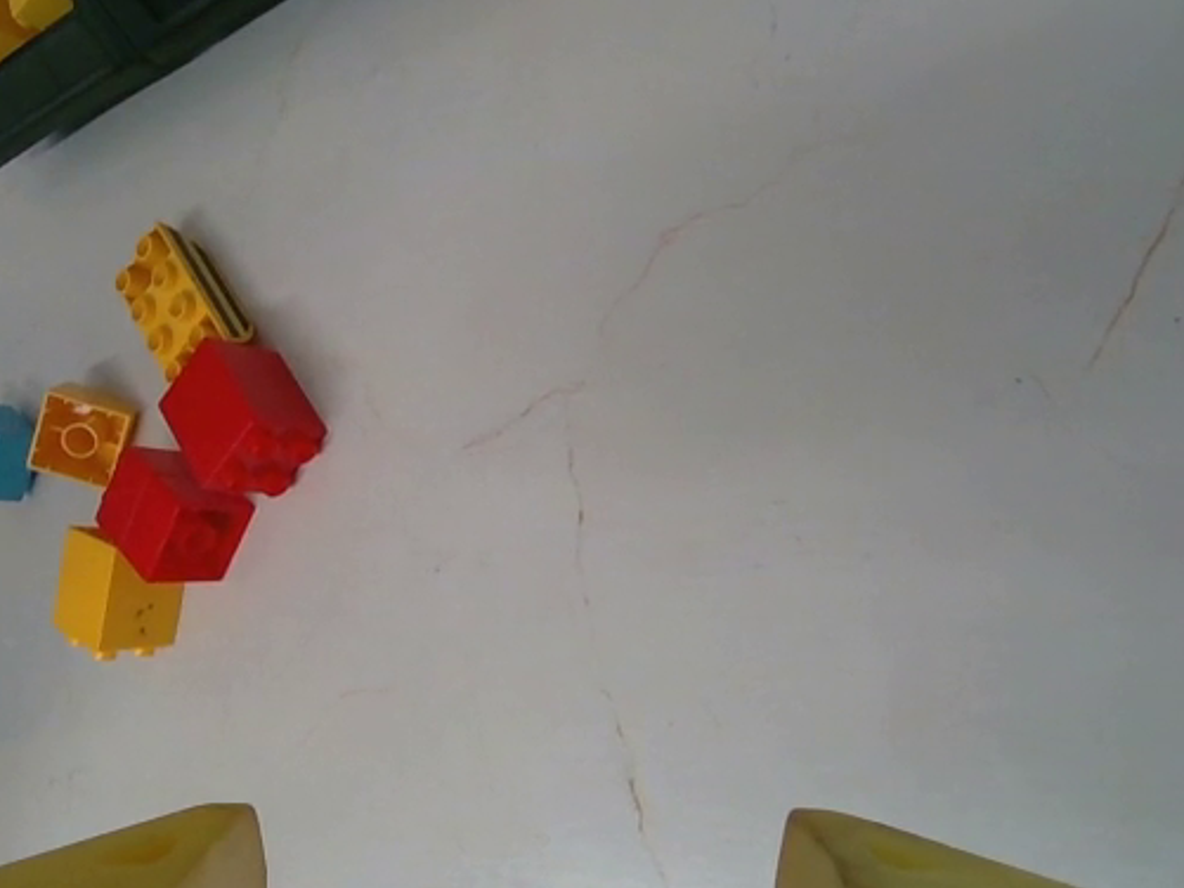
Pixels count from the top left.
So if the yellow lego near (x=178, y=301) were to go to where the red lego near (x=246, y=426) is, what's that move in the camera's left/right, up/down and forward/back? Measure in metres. Right 0.033 m, down 0.046 m, back 0.034 m.
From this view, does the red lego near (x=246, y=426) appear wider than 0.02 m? Yes.
